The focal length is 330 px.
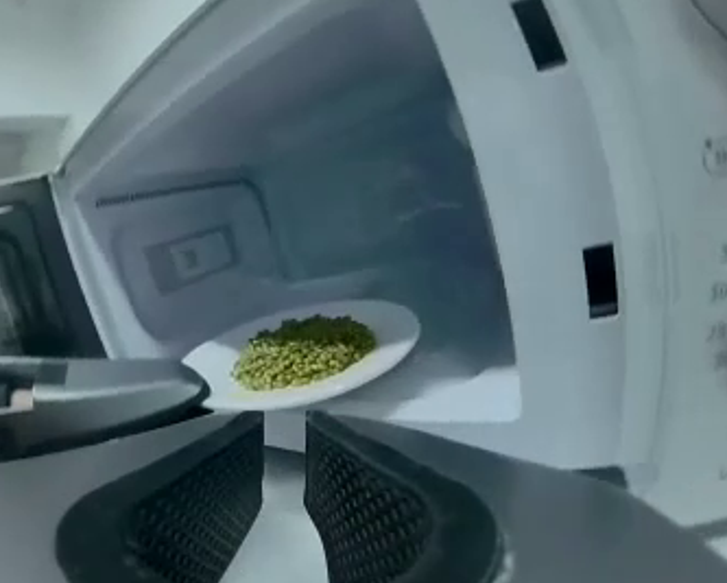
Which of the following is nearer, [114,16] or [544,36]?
[544,36]

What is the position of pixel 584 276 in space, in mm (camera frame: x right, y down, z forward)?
(72, -4, 104)

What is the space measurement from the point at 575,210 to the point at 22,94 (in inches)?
102.09

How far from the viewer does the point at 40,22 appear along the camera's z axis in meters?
1.099

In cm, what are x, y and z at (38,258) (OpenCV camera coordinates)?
(-25.1, -2.0, 17.9)

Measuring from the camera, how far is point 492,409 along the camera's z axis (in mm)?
139

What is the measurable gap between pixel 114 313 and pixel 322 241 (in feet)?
0.872

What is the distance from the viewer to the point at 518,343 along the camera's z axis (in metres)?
0.122

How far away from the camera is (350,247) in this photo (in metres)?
0.416

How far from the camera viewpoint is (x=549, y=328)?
11.5 centimetres

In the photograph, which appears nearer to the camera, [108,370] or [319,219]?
[108,370]

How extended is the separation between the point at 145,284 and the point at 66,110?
91.32 inches

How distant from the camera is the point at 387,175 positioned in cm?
36.4

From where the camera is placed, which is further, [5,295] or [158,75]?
[5,295]

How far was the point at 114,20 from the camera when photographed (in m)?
1.266

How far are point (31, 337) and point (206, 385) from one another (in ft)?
0.627

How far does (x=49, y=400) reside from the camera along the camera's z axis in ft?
0.272
